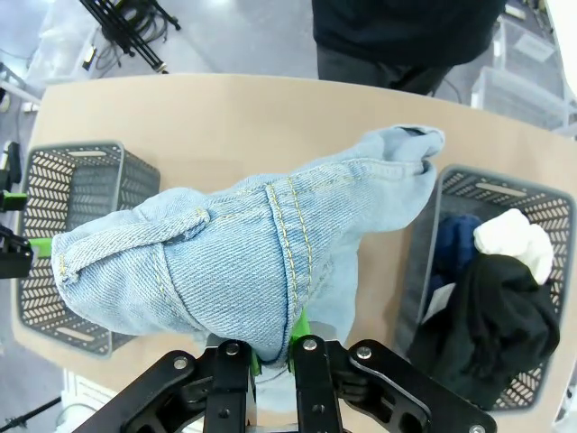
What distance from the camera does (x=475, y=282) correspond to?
292 mm

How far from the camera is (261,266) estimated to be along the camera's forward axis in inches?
4.16

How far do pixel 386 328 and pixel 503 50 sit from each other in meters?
1.514

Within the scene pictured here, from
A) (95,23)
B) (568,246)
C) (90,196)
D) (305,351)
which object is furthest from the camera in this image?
(95,23)

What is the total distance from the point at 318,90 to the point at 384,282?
315mm

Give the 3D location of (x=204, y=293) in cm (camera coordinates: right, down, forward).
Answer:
(-2.8, 2.3, 10.4)

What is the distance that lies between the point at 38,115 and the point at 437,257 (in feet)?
2.745

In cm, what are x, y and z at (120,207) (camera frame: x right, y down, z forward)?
(-22.3, -2.2, 39.8)

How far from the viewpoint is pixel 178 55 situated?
4.845 feet

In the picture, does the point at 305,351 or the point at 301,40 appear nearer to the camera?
the point at 305,351

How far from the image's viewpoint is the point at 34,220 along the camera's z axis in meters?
0.442

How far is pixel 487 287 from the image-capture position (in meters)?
0.281

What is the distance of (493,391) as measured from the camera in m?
0.319

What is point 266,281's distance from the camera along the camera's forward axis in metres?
0.106

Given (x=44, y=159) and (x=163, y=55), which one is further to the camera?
(x=163, y=55)

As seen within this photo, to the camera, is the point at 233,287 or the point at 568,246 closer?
the point at 233,287

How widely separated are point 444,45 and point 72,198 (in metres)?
0.732

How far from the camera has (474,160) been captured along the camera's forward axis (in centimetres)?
45.9

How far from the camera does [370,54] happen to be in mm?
550

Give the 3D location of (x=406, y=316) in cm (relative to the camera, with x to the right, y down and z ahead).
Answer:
(15.7, 12.2, 40.4)

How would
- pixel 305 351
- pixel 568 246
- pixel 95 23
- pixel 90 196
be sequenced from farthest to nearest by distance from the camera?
pixel 95 23
pixel 90 196
pixel 568 246
pixel 305 351

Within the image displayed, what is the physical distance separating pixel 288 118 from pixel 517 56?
153.8 cm

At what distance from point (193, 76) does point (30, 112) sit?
1871 millimetres
